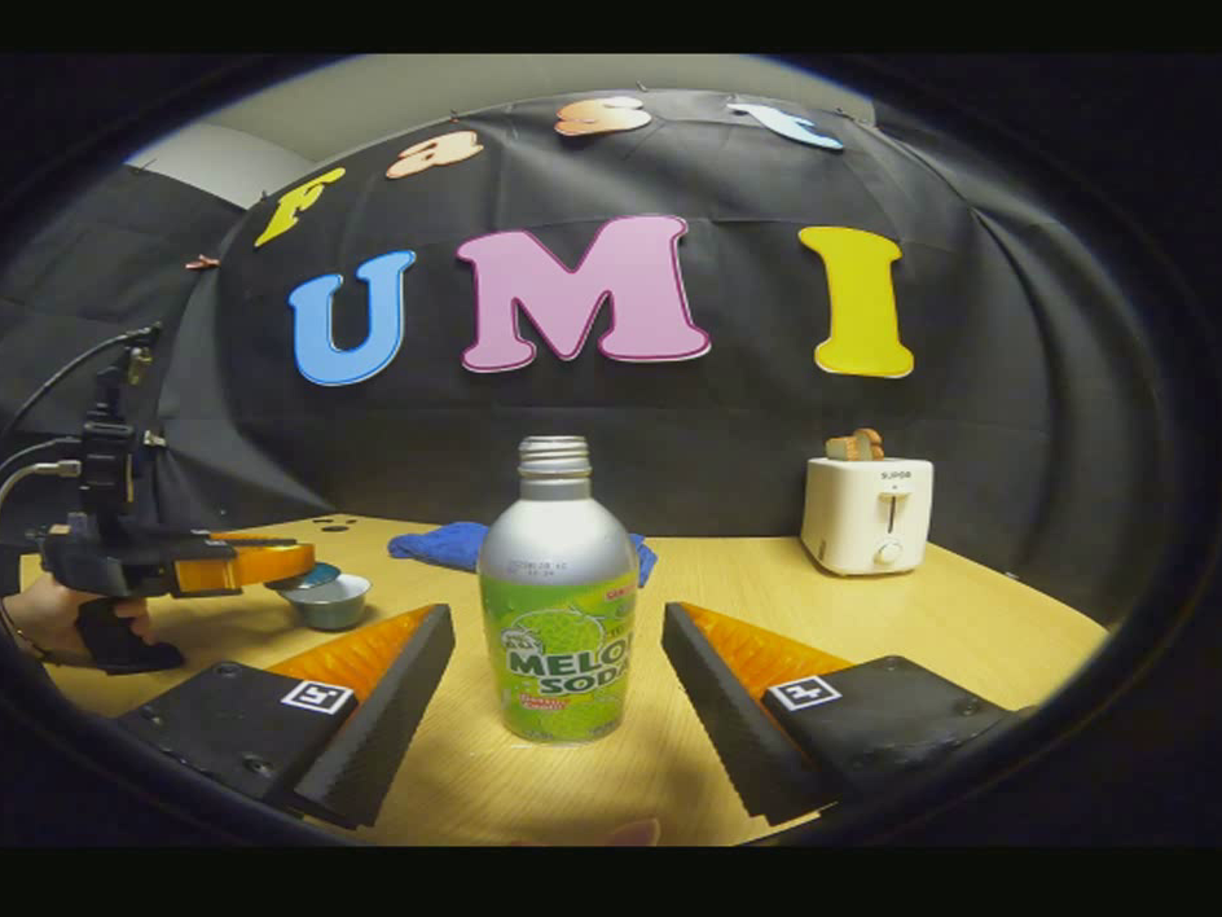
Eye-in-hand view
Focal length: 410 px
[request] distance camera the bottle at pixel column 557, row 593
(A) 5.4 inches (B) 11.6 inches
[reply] (A) 5.4 inches
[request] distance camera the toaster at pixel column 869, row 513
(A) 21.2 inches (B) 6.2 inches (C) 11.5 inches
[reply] (C) 11.5 inches
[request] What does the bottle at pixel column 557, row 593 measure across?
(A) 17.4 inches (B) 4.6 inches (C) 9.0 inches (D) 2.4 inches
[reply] (D) 2.4 inches
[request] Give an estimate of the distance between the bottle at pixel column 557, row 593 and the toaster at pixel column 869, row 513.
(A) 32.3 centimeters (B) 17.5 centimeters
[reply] (A) 32.3 centimeters
